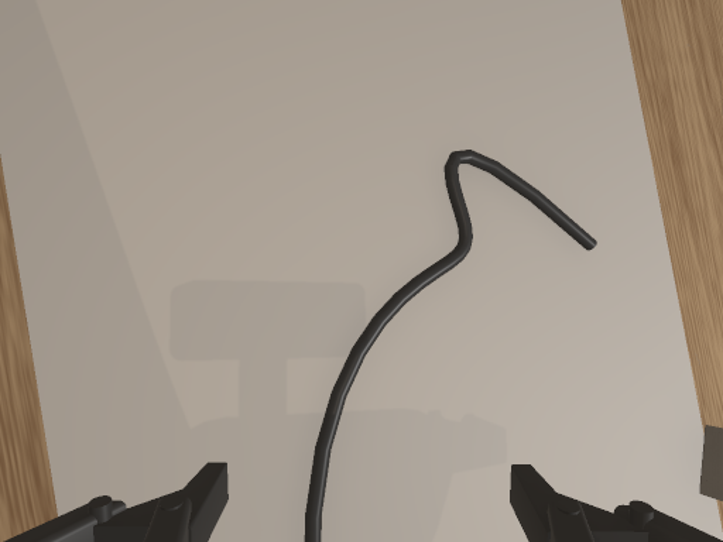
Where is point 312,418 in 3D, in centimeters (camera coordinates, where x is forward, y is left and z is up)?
(20.1, 1.9, -5.9)

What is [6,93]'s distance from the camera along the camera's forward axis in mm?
174

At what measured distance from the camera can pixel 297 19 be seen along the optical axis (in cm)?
21.3

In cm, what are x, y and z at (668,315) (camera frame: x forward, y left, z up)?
(27.4, -16.7, -2.4)

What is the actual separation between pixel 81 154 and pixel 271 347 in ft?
0.323

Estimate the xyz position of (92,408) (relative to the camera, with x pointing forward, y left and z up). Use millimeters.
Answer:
(175, 93, -48)

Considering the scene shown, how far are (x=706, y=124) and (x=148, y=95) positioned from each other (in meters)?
0.306

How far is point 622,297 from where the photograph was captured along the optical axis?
264 mm

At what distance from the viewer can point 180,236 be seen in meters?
0.190

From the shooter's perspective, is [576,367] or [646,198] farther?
[646,198]

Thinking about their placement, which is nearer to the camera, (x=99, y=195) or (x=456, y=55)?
(x=99, y=195)

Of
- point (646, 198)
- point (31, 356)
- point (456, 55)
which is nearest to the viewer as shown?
point (31, 356)

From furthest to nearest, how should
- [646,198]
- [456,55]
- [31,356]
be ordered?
1. [646,198]
2. [456,55]
3. [31,356]

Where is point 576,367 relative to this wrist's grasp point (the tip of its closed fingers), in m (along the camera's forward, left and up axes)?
(0.121, -0.105, 0.006)

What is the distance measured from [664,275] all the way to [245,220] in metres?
0.226

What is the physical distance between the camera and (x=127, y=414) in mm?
178

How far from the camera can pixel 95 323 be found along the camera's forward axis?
6.98 inches

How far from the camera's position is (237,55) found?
0.666 feet

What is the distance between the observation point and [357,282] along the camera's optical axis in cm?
21.3

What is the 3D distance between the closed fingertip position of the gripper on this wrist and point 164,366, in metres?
0.094

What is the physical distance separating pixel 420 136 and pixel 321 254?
0.239 ft

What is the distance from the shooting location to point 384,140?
0.223 meters

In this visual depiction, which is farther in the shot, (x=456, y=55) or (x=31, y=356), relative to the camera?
(x=456, y=55)

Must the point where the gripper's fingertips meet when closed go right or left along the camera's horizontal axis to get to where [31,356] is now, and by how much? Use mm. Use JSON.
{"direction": "left", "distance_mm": 113}

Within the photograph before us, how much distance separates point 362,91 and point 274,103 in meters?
0.040

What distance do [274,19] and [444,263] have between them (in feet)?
0.411
